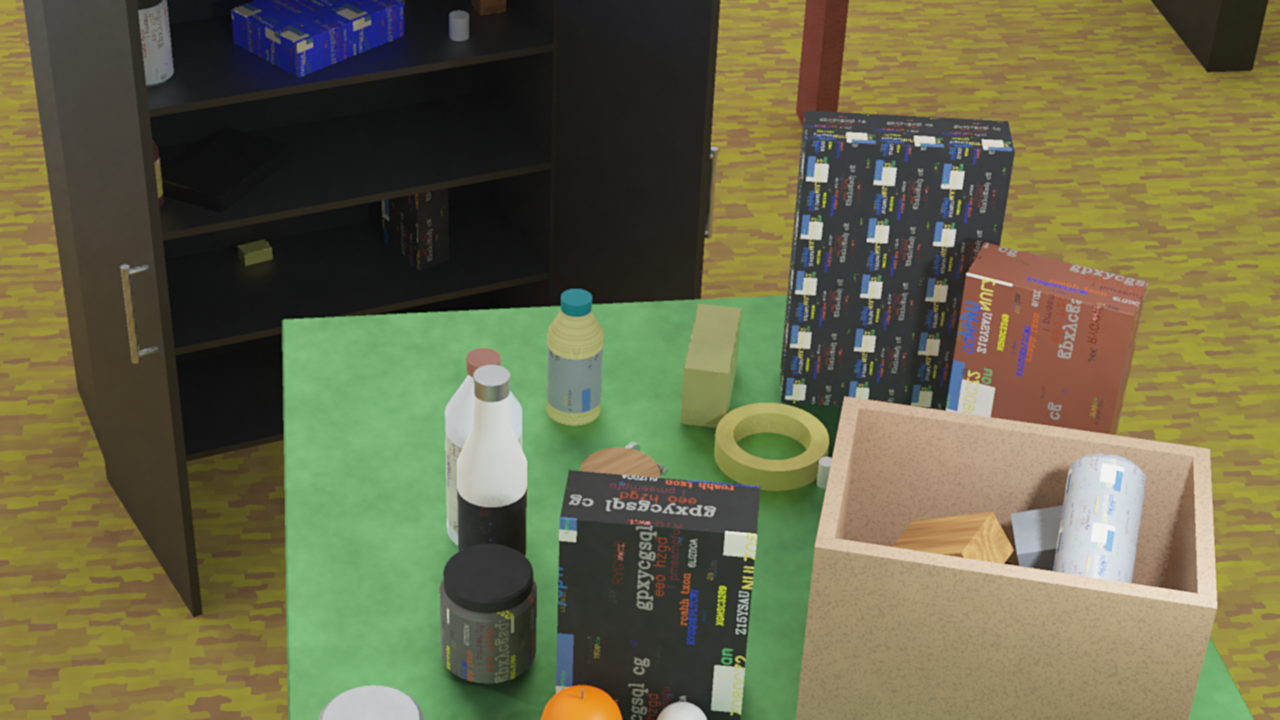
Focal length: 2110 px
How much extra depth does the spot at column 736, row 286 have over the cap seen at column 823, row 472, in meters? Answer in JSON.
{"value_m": 1.81}

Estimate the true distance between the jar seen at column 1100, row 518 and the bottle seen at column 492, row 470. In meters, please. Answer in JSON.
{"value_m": 0.50}

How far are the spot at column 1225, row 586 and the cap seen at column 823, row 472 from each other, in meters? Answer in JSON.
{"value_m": 1.39}

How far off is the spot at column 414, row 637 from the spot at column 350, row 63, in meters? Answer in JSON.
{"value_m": 1.47}

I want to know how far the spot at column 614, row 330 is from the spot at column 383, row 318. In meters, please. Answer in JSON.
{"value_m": 0.24}

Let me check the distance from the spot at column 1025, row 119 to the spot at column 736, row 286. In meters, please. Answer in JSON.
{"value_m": 0.92}

